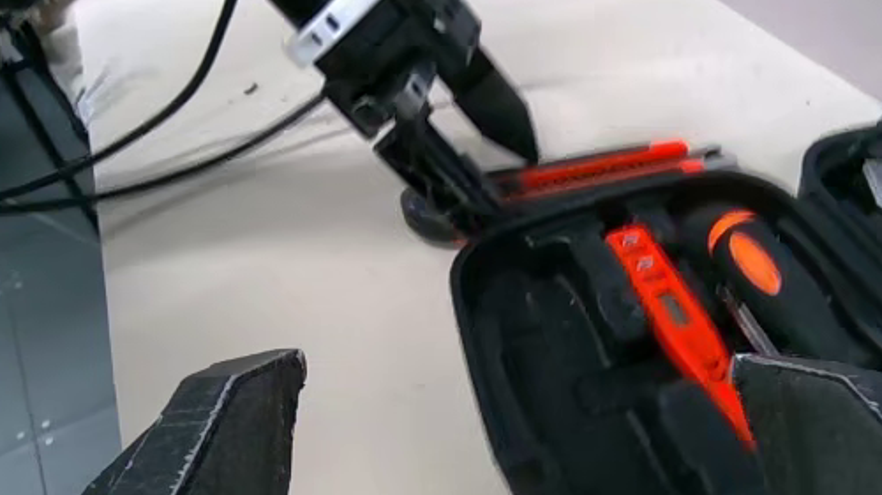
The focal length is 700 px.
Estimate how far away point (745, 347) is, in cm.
24.1
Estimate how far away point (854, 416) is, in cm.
7.3
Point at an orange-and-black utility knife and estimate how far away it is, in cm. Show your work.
Location: (683, 328)
Opposite edges: (663, 350), (711, 321)
Span in pixels = sqrt((711 - 663)**2 + (350 - 321)**2) = 56 px
Real span ~ 2.0 cm
Distance from the camera = focal length * real span / span in pixels = 700 * 2.0 / 56 = 25.0 cm
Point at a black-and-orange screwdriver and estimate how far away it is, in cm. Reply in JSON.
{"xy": [725, 236], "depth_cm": 26.4}
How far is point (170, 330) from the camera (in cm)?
29.2
